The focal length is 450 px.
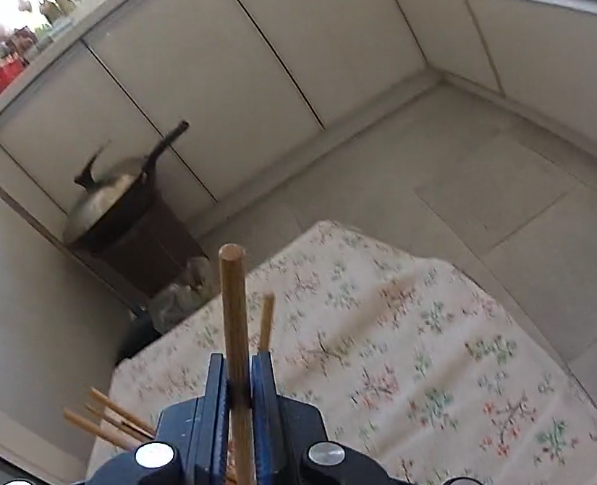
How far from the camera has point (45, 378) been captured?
80.3cm

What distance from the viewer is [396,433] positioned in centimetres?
39.8

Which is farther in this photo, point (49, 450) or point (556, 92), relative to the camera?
point (556, 92)

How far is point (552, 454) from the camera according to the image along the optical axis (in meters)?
0.302

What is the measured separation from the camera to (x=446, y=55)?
114.6 cm

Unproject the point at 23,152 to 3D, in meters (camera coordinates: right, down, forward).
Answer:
(-0.801, -0.277, 1.119)

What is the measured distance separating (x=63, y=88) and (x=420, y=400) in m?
1.173

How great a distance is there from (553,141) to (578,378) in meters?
0.595

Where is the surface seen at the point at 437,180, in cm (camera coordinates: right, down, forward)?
(34.5, -15.3, 106.0)

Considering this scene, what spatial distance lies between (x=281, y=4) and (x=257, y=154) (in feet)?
1.511

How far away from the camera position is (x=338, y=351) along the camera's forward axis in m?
0.507

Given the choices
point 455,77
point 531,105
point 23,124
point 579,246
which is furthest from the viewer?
point 455,77

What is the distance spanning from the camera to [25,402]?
70.6cm

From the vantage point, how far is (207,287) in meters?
1.106

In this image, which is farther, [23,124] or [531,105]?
[23,124]

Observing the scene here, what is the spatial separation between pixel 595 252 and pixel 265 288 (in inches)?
23.50

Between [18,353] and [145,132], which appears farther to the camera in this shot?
[145,132]

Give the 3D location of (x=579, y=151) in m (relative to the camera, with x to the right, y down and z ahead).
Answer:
(0.647, -0.208, 0.856)

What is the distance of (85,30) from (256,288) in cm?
88.6

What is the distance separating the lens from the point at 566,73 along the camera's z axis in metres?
0.691

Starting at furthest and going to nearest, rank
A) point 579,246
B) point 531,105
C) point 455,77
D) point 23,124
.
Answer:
point 455,77 → point 23,124 → point 531,105 → point 579,246

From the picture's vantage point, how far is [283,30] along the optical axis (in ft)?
3.787

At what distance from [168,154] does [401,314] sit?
3.170 feet
